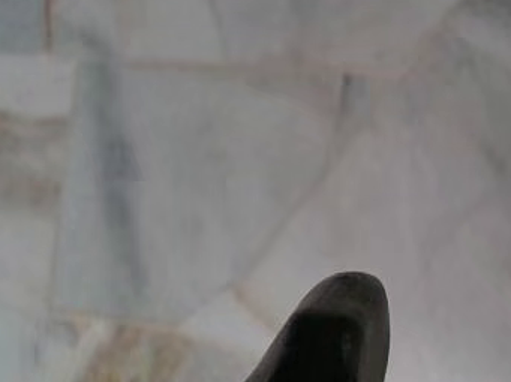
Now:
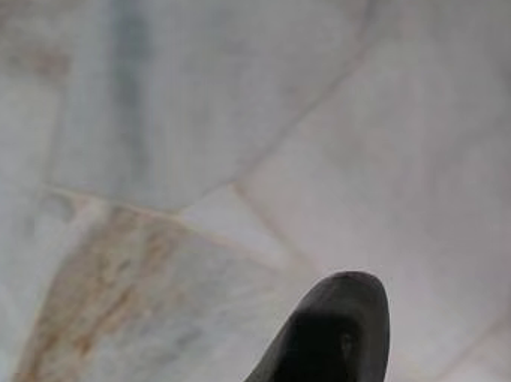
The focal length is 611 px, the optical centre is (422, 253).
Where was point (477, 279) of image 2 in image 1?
[482, 356]
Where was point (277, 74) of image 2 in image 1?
[262, 177]
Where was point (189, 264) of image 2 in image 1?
[197, 374]
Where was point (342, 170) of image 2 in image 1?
[336, 263]
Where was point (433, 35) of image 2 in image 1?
[408, 122]
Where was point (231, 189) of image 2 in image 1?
[230, 295]
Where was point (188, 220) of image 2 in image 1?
[191, 331]
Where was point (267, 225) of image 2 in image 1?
[269, 326]
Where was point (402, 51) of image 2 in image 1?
[380, 141]
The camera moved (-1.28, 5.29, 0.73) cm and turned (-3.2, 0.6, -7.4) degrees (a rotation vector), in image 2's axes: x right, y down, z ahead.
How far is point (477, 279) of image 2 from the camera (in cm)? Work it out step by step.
Same point in image 1: (482, 356)
Lens distortion: small
Without the rotation = (482, 356) rotated by (3.2, -0.6, 7.4) degrees = (464, 328)
Shift in y = 328 - 279 = 49 px
Pixels from centre = 328 - 253 = 75 px
Depth = (focal length · move down - pixels from centre · move ahead) / shift = (611 · 5.29 - 75 · 0.73) / 49 = (3232.19 - 54.75) / 49 = 3177.44 / 49 = 64.8 cm
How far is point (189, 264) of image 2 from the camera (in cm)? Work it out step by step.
Same point in image 1: (197, 374)
Lens distortion: small
Without the rotation = (197, 374) rotated by (3.2, -0.6, 7.4) degrees = (180, 309)
Shift in y = 309 - 264 = 45 px
Pixels from centre = 309 - 253 = 56 px
Depth = (focal length · move down - pixels from centre · move ahead) / shift = (611 · 5.29 - 56 · 0.73) / 45 = (3232.19 - 40.88) / 45 = 3191.31 / 45 = 70.9 cm
